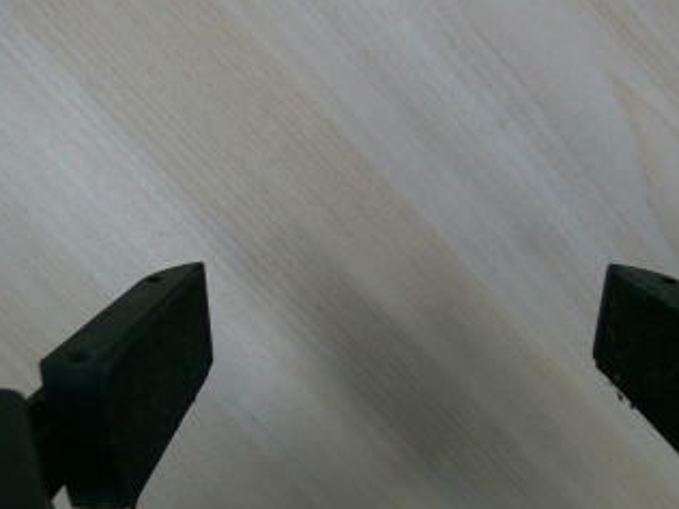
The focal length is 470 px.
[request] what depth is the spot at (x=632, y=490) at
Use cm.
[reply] 13.6
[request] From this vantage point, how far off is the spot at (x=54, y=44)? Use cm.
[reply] 13.5
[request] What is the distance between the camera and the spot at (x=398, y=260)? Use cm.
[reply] 13.5
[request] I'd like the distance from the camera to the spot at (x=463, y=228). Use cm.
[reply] 13.4
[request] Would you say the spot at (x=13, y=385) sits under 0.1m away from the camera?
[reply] no
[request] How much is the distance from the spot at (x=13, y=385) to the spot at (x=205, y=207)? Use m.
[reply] 0.076
